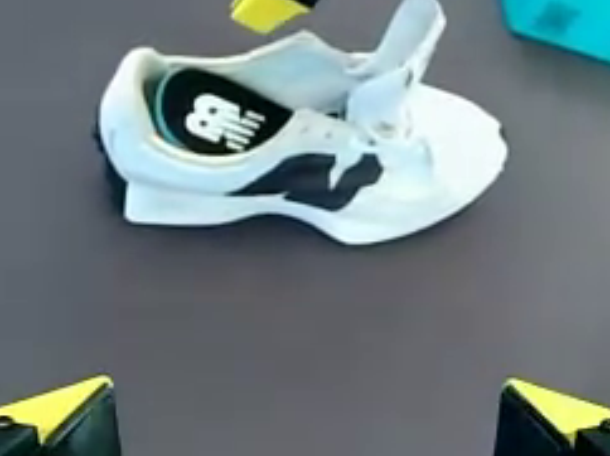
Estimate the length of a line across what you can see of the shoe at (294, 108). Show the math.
Real span ≈ 12.8 cm
Opposite edges: (281, 42), (320, 229)
Apparent span = √((320 − 281)² + (229 − 42)²) = 191 px
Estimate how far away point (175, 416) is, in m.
0.313
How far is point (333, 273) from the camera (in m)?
0.372
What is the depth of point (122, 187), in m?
0.367
